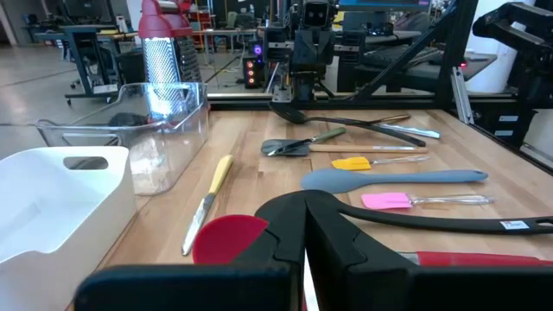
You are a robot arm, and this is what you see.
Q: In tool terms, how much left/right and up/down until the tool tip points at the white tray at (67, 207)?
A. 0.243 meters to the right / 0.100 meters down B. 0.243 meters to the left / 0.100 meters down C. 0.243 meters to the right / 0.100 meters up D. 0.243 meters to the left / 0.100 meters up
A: B
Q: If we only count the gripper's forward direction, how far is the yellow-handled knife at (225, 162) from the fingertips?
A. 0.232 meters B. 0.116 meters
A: A
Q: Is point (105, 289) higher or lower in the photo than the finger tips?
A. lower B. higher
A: A
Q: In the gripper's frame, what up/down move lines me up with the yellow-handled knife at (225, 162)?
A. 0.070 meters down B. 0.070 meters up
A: A
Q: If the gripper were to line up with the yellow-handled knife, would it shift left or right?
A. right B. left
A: B
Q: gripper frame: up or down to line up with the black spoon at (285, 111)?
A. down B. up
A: A
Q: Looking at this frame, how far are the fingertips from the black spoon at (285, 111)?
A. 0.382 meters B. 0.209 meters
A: A
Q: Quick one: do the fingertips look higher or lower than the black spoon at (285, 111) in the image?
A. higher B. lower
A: B
